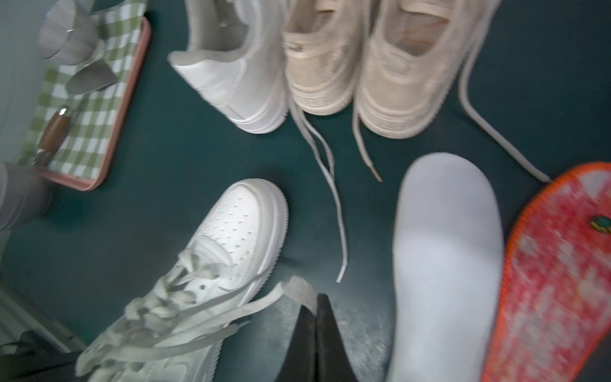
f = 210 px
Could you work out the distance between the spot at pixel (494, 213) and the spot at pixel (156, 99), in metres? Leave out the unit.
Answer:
0.481
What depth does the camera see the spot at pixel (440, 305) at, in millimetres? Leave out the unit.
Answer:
171
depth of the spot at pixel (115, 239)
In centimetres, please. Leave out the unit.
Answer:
33.5
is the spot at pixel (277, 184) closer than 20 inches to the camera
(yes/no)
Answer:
yes
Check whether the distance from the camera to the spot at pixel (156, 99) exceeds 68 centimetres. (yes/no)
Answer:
no
